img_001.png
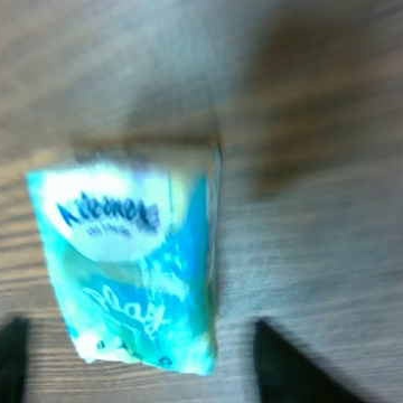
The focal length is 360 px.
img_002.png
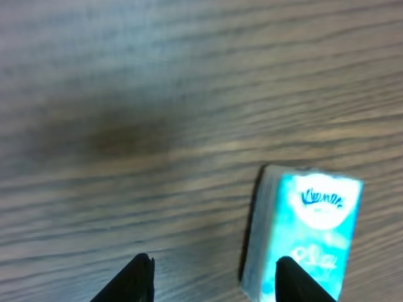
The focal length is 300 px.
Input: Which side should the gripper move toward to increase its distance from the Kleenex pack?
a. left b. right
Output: a
